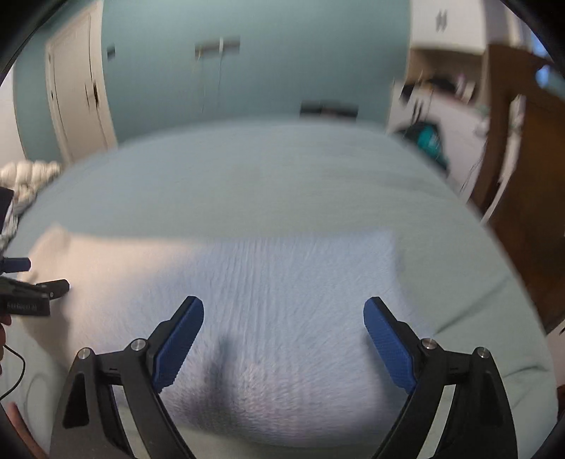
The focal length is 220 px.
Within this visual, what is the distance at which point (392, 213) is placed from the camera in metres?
0.300

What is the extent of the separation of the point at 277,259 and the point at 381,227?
0.152m

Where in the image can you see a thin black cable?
(24,368)

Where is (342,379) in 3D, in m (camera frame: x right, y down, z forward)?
(0.047, 0.105, 0.140)

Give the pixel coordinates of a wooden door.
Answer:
(523, 177)

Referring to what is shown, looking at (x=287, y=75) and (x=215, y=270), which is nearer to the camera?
(x=215, y=270)

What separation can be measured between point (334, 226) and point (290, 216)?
61 mm

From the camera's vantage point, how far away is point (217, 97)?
4.364 feet

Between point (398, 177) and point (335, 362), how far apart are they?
390 millimetres

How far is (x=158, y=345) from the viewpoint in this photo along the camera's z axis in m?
0.071

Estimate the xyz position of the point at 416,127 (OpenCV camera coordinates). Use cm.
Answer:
(72.6, -61.1, 88.4)

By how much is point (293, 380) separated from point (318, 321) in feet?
0.184

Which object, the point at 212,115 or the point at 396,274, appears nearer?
the point at 396,274

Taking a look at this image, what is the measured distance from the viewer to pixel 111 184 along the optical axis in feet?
1.361

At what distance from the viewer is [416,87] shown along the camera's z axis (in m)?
0.977

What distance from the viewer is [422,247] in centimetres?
24.5

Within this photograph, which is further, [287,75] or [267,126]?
[287,75]

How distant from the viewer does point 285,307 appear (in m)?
0.189

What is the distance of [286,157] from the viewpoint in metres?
0.443
